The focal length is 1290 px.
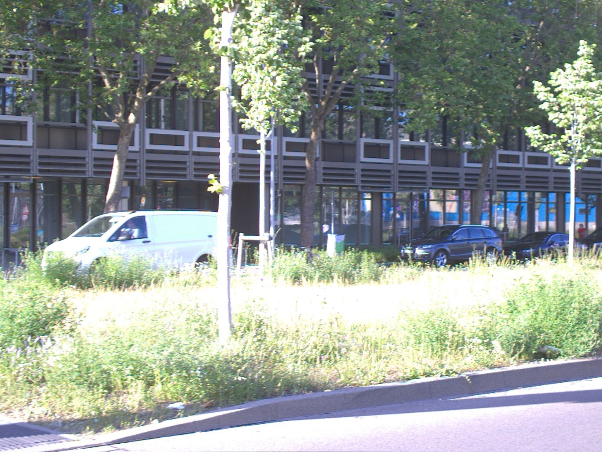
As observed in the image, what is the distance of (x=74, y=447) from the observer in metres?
7.71

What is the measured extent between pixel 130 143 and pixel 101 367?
142 ft

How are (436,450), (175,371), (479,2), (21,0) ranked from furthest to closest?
(479,2) → (21,0) → (175,371) → (436,450)

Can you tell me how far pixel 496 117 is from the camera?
172ft

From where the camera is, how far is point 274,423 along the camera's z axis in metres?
8.77

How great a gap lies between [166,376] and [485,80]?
45865 mm

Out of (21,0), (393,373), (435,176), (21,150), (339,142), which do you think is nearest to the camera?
(393,373)

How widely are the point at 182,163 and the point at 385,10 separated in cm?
1336

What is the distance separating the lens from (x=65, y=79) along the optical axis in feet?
150

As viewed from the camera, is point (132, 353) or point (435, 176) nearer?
point (132, 353)

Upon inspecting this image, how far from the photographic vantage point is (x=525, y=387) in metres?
10.8

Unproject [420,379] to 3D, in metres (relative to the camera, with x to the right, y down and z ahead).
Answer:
(0.96, 1.23, 10.41)

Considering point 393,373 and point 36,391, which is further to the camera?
point 393,373

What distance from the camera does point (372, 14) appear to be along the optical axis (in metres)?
44.1

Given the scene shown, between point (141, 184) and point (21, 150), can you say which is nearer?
point (21, 150)

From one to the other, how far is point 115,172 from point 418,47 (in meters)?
13.0

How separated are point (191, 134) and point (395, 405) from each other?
151 ft

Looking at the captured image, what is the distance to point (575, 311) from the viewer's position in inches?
470

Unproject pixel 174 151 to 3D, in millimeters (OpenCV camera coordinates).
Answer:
(-5359, -3156, 54672)

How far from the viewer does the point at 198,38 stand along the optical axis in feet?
150

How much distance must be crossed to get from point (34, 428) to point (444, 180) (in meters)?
57.2

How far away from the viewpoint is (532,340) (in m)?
11.7

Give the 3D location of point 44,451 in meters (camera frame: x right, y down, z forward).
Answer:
(-1.53, 1.33, 7.67)
